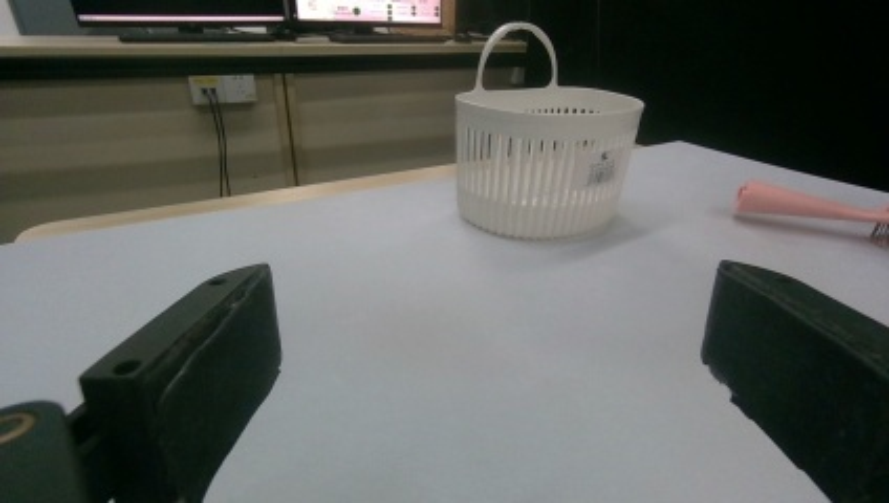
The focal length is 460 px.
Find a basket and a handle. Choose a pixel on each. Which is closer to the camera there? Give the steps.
Basket: pixel (548, 137), depth ≈ 31.9 cm
Handle: pixel (502, 32), depth ≈ 37.6 cm
Comparison: 31.9 < 37.6
Closer to the camera: basket
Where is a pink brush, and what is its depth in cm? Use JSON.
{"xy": [764, 198], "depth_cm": 39.3}
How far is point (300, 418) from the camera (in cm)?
20.2
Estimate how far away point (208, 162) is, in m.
1.342
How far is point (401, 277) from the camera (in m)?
0.308
